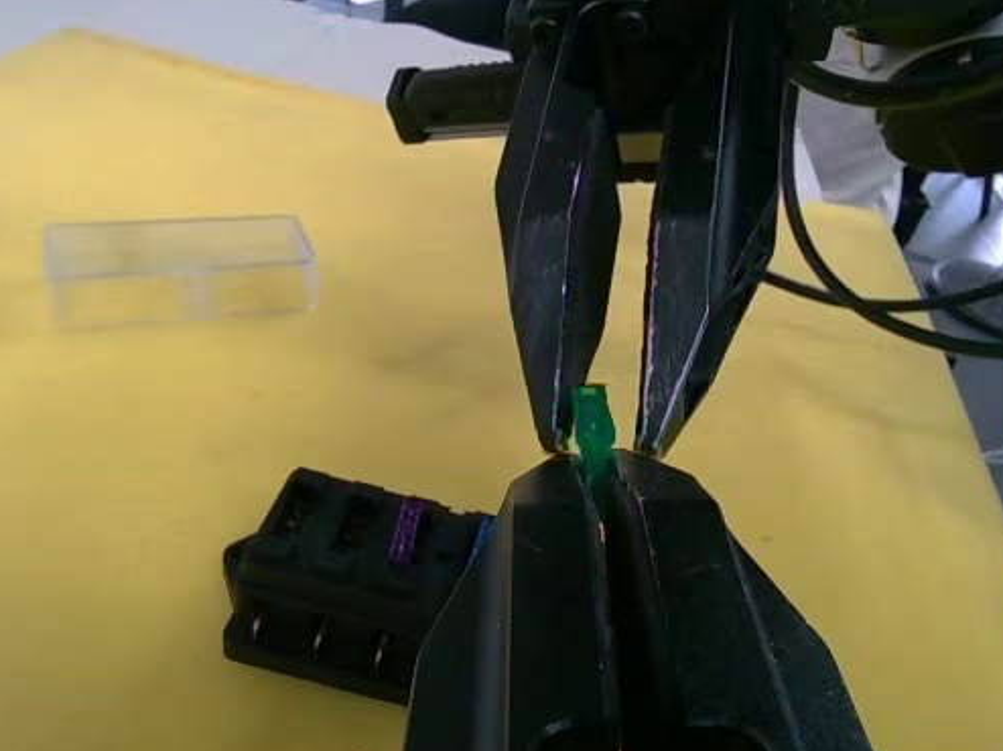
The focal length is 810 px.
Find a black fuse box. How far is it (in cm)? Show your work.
Location: (340, 585)
Edge pixels: (318, 681), (369, 486)
Apparent span = sqrt((369 - 318)^2 + (681 - 486)^2) = 202 px
Physical span: about 4.8 cm
Depth = focal length * physical span / apparent span = 810 * 4.8 / 202 = 19.2 cm
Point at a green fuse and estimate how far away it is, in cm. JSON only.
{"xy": [591, 433], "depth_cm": 9.2}
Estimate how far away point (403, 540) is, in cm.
19.3
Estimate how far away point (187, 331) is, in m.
0.284
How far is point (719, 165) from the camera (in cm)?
10.8
